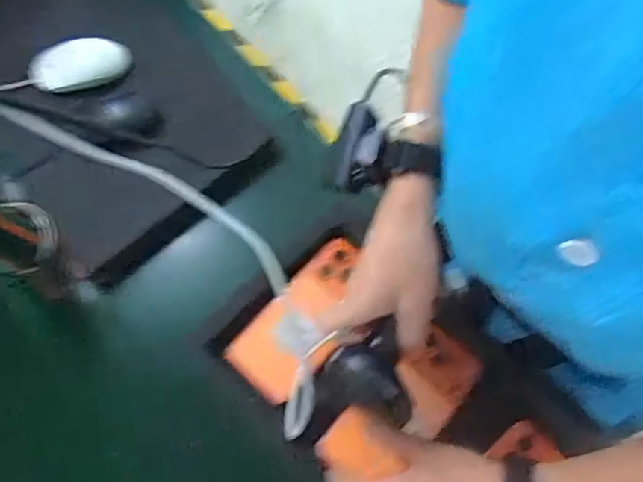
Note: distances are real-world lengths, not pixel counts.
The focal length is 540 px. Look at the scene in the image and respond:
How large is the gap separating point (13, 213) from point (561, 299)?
568 millimetres

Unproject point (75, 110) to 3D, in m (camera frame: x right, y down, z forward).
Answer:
(-0.303, -0.160, 0.668)

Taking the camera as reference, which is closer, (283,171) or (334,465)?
(334,465)

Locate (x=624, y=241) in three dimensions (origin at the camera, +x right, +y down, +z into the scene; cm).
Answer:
(15.2, 0.0, 27.2)

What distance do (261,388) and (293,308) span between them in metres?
0.083

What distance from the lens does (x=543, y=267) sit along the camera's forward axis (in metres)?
0.331

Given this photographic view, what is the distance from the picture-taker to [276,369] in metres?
0.533

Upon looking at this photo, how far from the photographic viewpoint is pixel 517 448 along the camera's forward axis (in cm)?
50.1

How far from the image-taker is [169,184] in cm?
28.8

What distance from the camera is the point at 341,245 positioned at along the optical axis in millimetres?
560

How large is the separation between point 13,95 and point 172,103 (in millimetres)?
196

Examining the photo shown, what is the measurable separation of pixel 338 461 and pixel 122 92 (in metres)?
0.508

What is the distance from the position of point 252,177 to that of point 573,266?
1.545 feet

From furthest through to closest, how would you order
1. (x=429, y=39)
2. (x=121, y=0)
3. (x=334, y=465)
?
(x=121, y=0) → (x=334, y=465) → (x=429, y=39)

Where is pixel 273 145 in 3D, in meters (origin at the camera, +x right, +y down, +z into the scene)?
(-0.062, -0.124, 0.704)

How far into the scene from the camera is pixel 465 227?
15.05 inches

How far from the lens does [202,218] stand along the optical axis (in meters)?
0.677

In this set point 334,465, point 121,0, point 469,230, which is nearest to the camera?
point 469,230

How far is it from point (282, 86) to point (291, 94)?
0.107ft

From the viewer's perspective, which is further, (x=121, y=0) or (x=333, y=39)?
(x=333, y=39)

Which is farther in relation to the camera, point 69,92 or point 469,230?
point 69,92

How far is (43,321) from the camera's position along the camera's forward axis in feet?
2.045

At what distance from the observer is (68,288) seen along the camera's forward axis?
0.645 metres
